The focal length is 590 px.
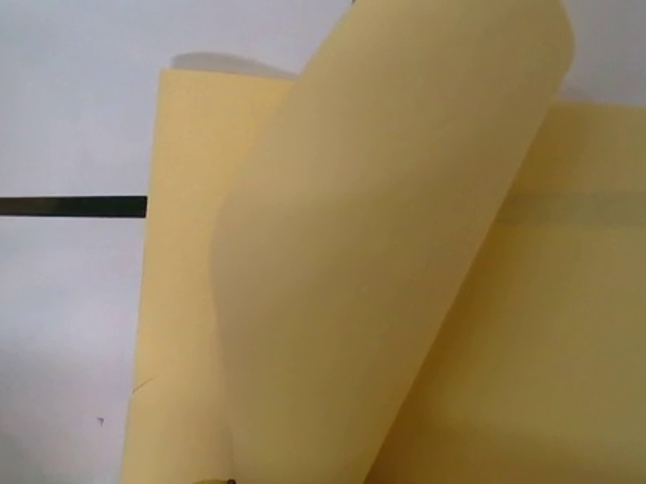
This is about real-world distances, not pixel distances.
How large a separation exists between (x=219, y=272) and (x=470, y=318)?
0.134 feet

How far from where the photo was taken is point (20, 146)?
118 millimetres

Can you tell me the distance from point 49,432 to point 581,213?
0.110 m

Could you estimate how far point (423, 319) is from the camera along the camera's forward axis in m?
0.081

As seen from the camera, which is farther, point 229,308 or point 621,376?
point 229,308

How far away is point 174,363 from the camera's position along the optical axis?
0.103 meters

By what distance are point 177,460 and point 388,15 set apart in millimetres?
82

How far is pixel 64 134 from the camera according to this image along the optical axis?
0.368ft

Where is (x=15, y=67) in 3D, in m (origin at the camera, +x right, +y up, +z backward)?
(-0.063, 0.035, -0.118)

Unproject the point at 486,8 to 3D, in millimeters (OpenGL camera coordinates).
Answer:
(20, 29, -76)

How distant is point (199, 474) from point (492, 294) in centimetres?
6.1

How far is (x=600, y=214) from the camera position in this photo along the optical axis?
0.072m

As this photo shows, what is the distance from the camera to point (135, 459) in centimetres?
10.8

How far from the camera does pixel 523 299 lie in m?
0.076

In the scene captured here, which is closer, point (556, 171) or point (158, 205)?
point (556, 171)

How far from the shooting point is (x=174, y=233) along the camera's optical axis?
0.101 meters

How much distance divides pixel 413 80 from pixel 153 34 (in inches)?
1.92

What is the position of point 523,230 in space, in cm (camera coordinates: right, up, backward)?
(2.5, 0.1, -7.6)

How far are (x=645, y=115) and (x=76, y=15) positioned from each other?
0.313 ft

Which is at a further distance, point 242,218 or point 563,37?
point 242,218

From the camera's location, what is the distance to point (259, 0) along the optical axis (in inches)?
3.62
